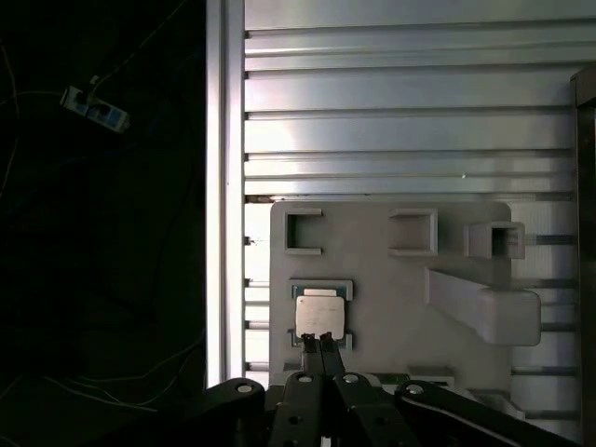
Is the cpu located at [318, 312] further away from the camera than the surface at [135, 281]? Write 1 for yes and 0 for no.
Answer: 0
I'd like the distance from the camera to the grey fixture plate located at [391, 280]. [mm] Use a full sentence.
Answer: The camera's distance to the grey fixture plate located at [391, 280] comes out to 334 mm.
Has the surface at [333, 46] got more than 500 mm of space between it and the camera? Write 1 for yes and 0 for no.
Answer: 0
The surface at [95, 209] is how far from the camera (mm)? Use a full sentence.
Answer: The estimated depth of the surface at [95, 209] from the camera is 1208 mm.
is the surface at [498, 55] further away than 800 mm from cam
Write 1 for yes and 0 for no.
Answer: 0
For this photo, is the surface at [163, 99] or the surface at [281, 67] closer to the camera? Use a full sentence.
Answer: Of the surface at [163, 99] and the surface at [281, 67], the camera is closer to the surface at [281, 67].
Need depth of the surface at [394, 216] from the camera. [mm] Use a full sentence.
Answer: The photo places the surface at [394, 216] at a depth of 324 mm.
